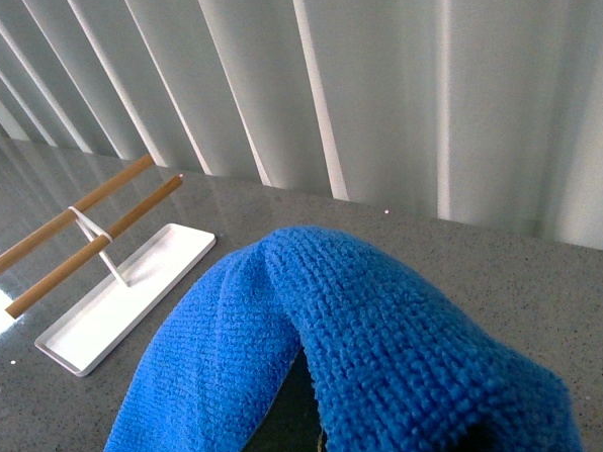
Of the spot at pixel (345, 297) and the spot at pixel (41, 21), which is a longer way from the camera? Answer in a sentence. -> The spot at pixel (41, 21) is further away.
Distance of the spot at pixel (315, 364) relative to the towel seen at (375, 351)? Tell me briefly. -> Close to 1.1 centimetres.
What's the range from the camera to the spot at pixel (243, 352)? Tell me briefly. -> 9.5 centimetres, roughly.
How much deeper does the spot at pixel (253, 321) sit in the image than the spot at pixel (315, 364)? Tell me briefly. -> 2.6 centimetres farther.
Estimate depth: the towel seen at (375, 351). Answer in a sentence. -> The depth is 6.6 centimetres.
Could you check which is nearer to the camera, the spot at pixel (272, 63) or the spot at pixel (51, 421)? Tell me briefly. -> Going with the spot at pixel (51, 421).
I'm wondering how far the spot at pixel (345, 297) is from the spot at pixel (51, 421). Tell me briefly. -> roughly 46.8 centimetres
